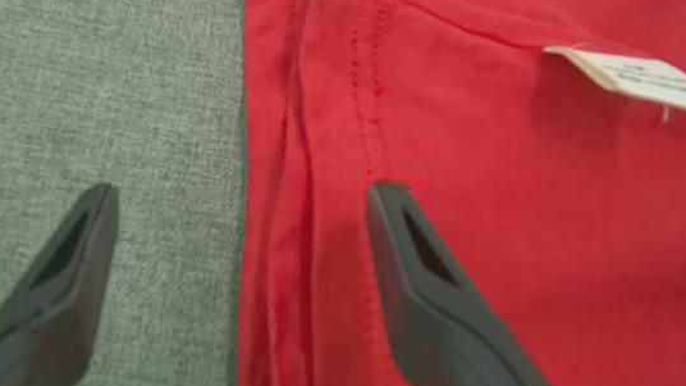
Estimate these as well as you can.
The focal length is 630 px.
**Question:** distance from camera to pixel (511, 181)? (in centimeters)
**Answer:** 14.4 cm

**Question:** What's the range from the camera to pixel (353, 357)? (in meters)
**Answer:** 0.115 m

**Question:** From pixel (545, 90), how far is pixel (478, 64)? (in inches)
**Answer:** 0.7 in

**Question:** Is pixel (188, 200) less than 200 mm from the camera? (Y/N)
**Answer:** Y

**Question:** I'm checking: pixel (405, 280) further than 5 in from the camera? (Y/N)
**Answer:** N

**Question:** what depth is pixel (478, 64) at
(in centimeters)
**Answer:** 15.1 cm

